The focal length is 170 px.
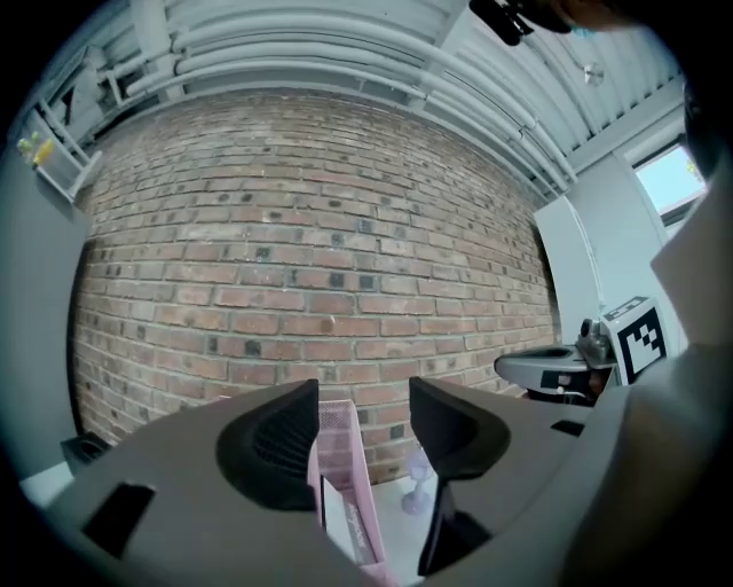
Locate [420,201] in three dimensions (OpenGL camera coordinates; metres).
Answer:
(0.211, 0.351, -0.591)

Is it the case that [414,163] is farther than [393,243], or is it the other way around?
[414,163]

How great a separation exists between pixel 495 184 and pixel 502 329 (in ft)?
3.111

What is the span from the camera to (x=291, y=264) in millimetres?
419

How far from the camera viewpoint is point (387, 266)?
0.491 meters

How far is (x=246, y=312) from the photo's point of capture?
36.6 cm

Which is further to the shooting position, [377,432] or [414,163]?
[414,163]

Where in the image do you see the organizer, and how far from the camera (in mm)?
(340,441), 353 mm

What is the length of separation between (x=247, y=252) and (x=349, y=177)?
0.411 m

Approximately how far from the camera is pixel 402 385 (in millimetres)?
428

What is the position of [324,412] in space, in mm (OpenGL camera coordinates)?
(-96, -283, -362)

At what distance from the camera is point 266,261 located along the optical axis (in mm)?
403

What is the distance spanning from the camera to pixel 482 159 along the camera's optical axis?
904 mm

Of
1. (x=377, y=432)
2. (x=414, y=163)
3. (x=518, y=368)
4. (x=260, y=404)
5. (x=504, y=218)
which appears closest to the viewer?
(x=260, y=404)

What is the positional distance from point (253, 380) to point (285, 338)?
0.127 metres

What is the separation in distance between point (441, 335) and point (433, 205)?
0.485 m

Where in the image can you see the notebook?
(338, 511)

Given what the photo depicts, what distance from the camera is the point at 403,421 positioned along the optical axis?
1.331 feet

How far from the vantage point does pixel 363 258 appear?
0.476 m
